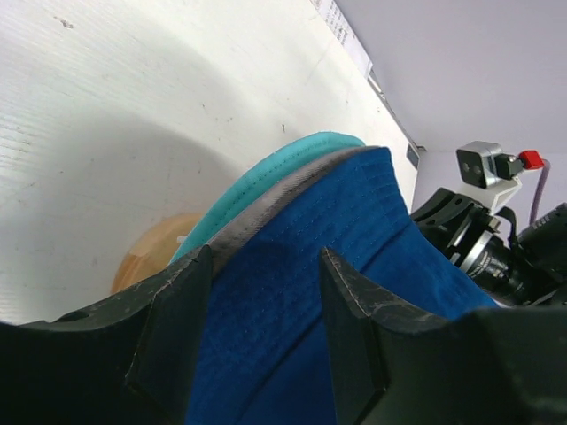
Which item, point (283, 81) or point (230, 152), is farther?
point (283, 81)

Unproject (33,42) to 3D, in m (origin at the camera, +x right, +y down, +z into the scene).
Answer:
(-0.150, -0.107, 0.212)

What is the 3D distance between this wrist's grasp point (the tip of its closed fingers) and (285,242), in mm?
18

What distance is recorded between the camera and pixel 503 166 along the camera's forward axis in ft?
1.088

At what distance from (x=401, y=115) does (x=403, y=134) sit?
4.2cm

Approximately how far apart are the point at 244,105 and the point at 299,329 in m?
0.265

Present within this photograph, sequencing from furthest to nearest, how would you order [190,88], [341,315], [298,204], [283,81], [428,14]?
[428,14] > [283,81] > [190,88] > [298,204] > [341,315]

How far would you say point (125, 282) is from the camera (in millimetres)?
264

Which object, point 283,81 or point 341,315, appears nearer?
point 341,315

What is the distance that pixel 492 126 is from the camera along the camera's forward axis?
744 millimetres

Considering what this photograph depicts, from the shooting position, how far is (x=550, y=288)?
344 millimetres

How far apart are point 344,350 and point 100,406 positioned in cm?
5.6

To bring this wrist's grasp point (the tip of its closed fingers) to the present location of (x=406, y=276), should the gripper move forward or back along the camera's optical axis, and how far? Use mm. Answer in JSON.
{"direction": "forward", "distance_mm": 39}

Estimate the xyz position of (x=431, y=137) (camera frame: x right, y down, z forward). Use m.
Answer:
(0.383, -0.195, 0.860)

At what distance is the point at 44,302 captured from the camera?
23.3cm

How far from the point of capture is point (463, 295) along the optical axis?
18.9cm

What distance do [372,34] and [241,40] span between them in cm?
30.3

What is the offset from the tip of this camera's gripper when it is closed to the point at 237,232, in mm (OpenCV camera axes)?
(-12, -9, 5)

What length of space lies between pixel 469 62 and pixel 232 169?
46.3cm

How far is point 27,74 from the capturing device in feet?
0.693

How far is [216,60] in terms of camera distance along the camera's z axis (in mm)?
330

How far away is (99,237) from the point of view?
0.258 metres

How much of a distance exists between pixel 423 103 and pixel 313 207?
2.165 ft

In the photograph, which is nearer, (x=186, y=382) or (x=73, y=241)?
(x=186, y=382)

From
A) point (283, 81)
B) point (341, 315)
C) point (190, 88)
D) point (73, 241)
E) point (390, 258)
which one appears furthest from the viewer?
point (283, 81)

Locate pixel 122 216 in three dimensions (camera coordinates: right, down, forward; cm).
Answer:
(-12.1, 0.0, 27.1)

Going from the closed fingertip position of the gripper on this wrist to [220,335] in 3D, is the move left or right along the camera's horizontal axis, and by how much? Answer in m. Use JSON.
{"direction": "left", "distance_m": 0.020}
